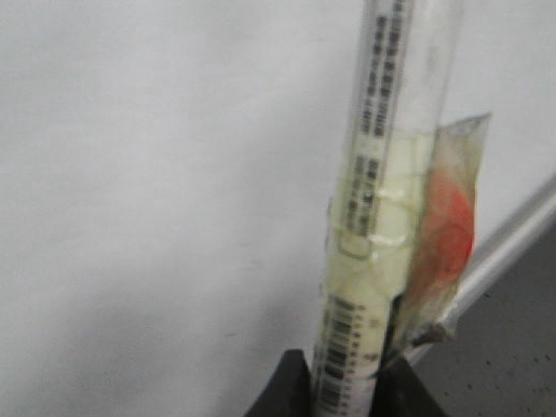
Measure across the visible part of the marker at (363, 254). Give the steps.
True size: about 1.4 cm
Edges: (328, 248), (409, 262)
Size in pixels = sqrt((409 - 328)^2 + (262 - 248)^2) = 82 px
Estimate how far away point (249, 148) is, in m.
0.159
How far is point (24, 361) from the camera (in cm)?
15.2
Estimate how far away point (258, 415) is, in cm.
8.5
